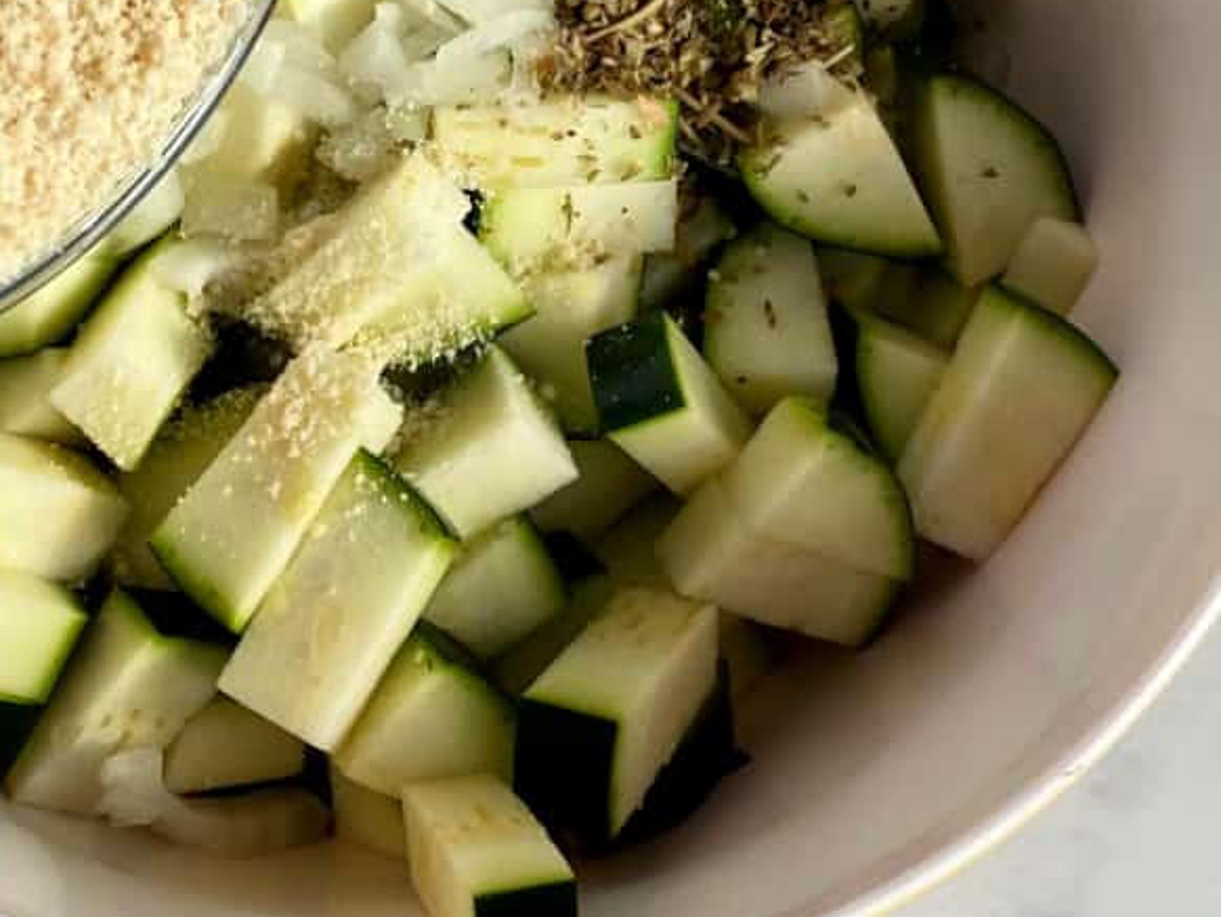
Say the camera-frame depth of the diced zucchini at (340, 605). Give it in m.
Approximately 0.406 m
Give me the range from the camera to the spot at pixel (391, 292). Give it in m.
Approximately 0.414 m
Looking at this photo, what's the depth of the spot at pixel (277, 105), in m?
Approximately 0.424 m
